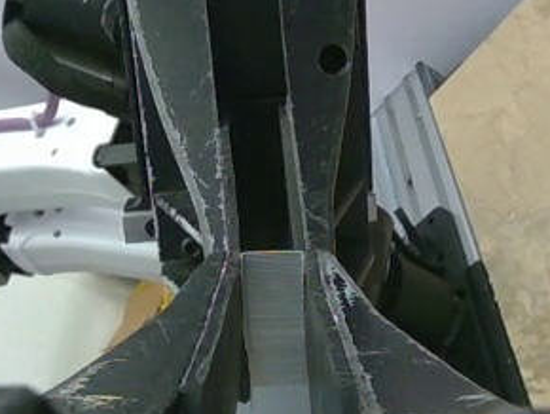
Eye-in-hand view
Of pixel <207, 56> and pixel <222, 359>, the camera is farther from pixel <207, 56>.
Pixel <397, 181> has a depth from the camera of 68.9 cm.
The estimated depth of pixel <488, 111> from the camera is 61.4 cm.
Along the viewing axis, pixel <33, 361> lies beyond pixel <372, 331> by 242.9 cm.
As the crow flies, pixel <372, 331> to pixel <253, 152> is 10.9 cm.
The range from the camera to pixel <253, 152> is 20.1 cm.
